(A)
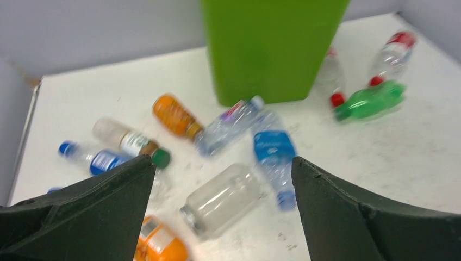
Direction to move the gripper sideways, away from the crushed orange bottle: right.
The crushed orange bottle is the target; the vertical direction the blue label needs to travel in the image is up.
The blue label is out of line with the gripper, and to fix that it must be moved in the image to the right.
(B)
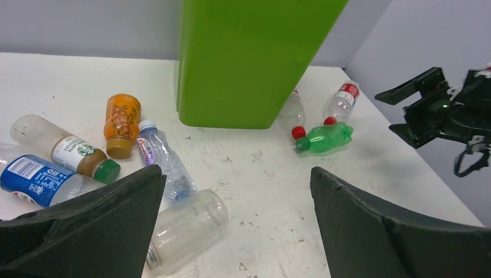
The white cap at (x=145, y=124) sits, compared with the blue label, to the right in the photo.
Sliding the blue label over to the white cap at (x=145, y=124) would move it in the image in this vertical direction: up.
